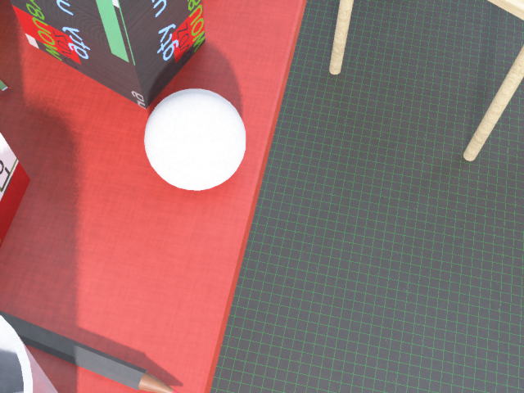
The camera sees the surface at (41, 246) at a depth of 36 cm.
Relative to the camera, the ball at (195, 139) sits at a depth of 33 cm.
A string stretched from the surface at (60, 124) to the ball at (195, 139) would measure 11 cm.
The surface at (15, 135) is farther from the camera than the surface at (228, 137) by 5 cm.
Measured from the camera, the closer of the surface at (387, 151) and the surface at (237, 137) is the surface at (237, 137).
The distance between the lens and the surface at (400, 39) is 162 cm.
